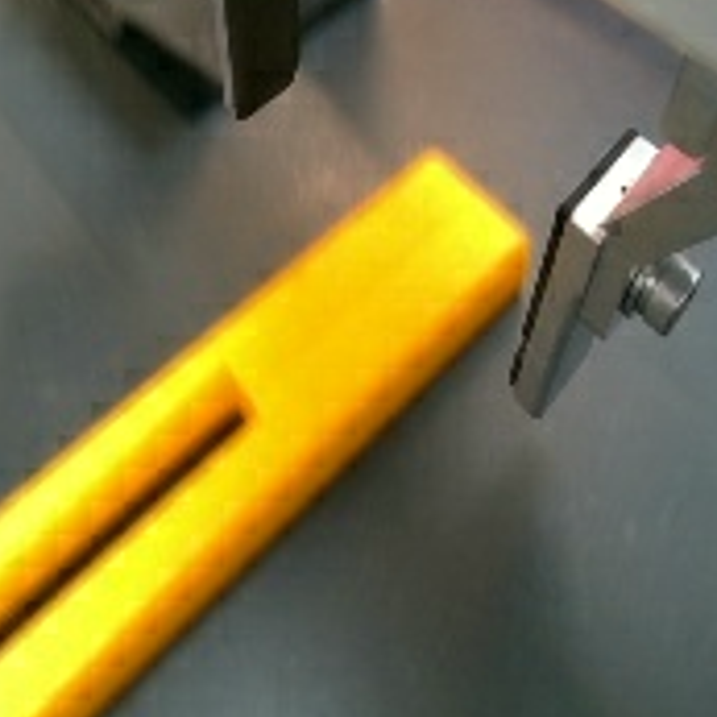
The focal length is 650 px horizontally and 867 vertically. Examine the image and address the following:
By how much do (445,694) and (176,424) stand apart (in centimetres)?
7.3

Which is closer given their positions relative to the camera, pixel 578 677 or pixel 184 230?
pixel 578 677

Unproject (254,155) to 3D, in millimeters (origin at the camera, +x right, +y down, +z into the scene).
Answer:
(-33, -49, 207)

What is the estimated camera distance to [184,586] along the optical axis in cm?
13.0

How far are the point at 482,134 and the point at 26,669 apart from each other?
166 mm

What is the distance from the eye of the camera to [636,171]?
102 millimetres

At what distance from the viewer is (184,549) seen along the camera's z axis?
0.429 ft

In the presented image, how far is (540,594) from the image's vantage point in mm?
139

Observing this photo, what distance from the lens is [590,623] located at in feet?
0.447

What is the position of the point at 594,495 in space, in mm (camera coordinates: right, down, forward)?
(54, 23, 149)

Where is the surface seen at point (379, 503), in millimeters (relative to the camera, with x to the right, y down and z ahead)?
(5, 25, 150)

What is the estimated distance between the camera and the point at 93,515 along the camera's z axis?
0.141 metres

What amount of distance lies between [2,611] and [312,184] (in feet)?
0.393

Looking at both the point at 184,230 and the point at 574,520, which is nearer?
the point at 574,520

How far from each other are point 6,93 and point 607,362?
0.213 m

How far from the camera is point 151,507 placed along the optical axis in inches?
5.94

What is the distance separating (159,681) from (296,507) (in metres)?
0.039

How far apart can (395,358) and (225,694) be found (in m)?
0.065

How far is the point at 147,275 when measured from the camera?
0.185 meters

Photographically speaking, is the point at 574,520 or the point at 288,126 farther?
the point at 288,126

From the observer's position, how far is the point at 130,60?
0.235 meters
